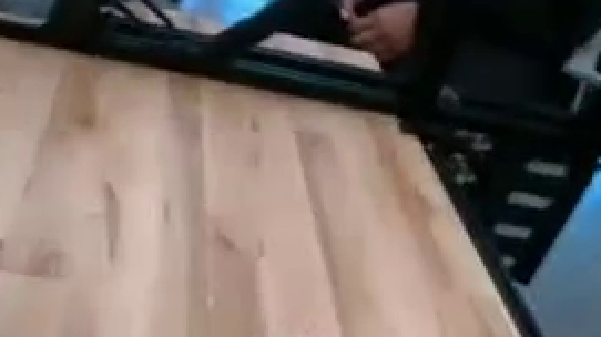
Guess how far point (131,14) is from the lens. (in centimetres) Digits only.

76.7

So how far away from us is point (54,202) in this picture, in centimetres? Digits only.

49.5

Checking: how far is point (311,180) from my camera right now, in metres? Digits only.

0.630

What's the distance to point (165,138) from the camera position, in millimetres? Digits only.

622

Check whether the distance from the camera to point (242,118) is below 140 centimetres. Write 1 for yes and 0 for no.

1

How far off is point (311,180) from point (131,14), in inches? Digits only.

11.4

